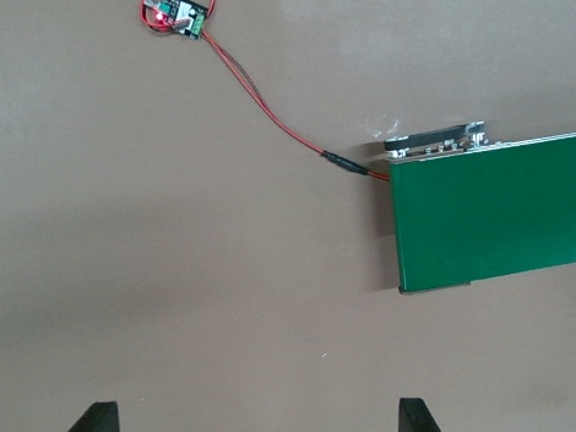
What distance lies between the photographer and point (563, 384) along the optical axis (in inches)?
26.35

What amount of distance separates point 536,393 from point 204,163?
56.6 cm

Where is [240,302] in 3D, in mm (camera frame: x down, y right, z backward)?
(111, -60, -605)

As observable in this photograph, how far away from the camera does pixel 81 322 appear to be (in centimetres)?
59.6

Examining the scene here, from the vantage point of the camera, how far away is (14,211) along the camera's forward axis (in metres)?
0.560

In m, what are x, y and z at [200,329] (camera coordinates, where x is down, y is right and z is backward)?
(0.147, -0.113, -0.609)

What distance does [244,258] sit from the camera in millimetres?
592

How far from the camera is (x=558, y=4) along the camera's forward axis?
0.548 meters

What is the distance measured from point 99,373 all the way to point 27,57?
39.2cm

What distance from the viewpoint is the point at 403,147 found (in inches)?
20.00

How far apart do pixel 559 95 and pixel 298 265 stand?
0.379m

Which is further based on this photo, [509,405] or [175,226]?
[509,405]

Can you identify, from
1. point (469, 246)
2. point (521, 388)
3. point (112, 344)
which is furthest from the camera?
point (521, 388)

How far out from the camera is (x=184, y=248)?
583 mm

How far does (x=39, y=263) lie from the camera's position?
57.6 centimetres

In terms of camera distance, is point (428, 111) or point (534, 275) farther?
point (534, 275)

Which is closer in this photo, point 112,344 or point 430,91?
point 430,91

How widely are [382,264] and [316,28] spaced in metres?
0.294

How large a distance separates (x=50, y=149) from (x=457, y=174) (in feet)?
1.501

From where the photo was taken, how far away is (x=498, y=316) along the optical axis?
636 millimetres

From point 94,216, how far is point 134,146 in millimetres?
97

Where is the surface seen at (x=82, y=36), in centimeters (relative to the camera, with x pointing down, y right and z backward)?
(-19.5, -22.3, -52.2)

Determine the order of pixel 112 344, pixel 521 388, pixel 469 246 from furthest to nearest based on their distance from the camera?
pixel 521 388, pixel 112 344, pixel 469 246
